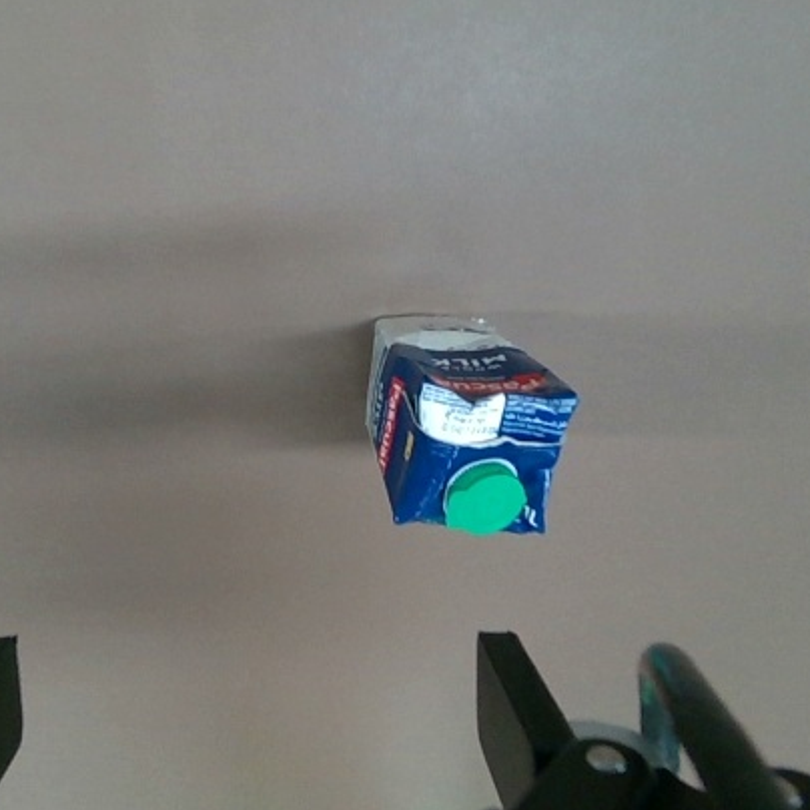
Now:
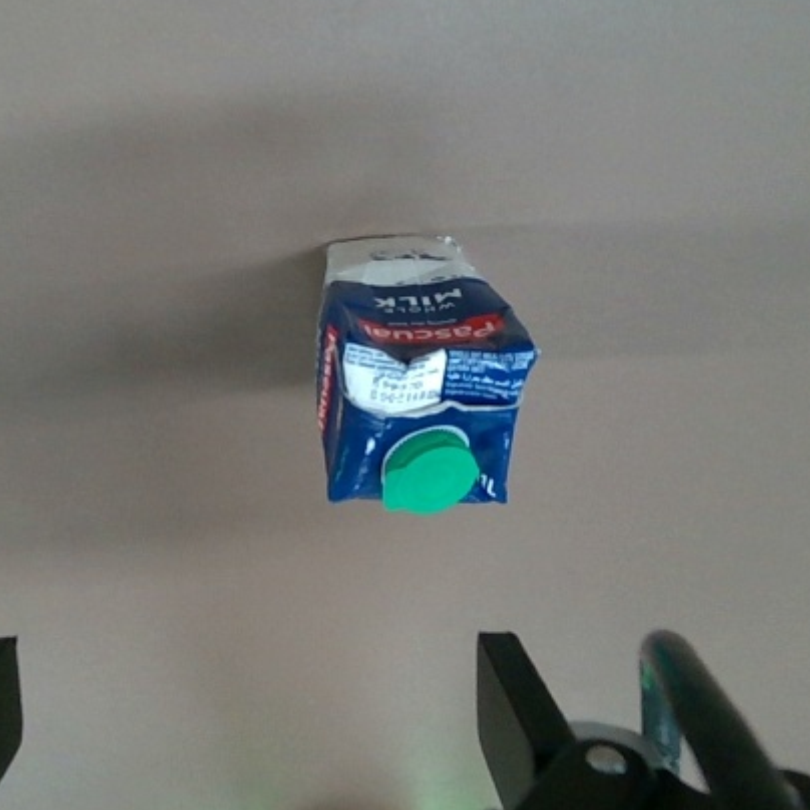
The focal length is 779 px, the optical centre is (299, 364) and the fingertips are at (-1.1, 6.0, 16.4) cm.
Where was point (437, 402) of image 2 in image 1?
[495, 437]
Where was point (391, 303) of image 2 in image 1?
[446, 363]
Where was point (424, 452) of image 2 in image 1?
[482, 478]
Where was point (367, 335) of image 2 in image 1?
[435, 382]
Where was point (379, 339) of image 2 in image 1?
[445, 385]
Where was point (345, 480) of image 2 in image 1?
[412, 501]
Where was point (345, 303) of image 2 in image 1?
[410, 359]
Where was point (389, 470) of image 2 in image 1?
[453, 492]
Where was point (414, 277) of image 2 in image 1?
[461, 345]
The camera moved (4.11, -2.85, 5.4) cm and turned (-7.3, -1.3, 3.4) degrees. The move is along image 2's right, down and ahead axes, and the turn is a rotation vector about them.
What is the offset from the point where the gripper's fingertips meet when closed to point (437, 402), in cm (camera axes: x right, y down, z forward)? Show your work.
In image 1: (495, 437)
Lens distortion: small
Without the rotation = (495, 437) rotated by (7.3, 1.3, -3.4) degrees = (514, 325)
Parallax in x = 514 - 437 = 77 px
Pixels from centre = 514 - 299 = 215 px
Depth = (focal length * move right - pixels from centre * move ahead) / parallax = (779 * 4.11 - 215 * 5.4) / 77 = (3201.69 - 1161) / 77 = 2040.69 / 77 = 26.5 cm
Right of the camera = (x - centre x) * depth / focal length = (437 - 299) * 26.5 / 779 = 4.7 cm
Down from the camera = (y - centre y) * depth / focal length = (402 - 364) * 26.5 / 779 = 1.3 cm
Offset = (right, down, depth) - fingertips = (4.7, 1.3, 26.5) - (-1.1, 6.0, 16.4) = (5.8, -4.7, 10.1) cm
Is that point where the fingertips would close? no
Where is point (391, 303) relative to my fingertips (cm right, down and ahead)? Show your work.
In image 1: (446, 363)
Lens distortion: small
Without the rotation = (446, 363) rotated by (7.3, 1.3, -3.4) degrees = (463, 254)
Parallax in x = 463 - 391 = 72 px
Pixels from centre = 463 - 299 = 164 px
Depth = (focal length * move right - pixels from centre * move ahead) / parallax = (779 * 4.11 - 164 * 5.4) / 72 = (3201.69 - 885.6) / 72 = 2316.09 / 72 = 32.2 cm
Right of the camera = (x - centre x) * depth / focal length = (391 - 299) * 32.2 / 779 = 3.8 cm
Down from the camera = (y - centre y) * depth / focal length = (303 - 364) * 32.2 / 779 = -2.5 cm
Offset = (right, down, depth) - fingertips = (3.8, -2.5, 32.2) - (-1.1, 6.0, 16.4) = (4.9, -8.5, 15.8) cm
Is that point where the fingertips would close? no
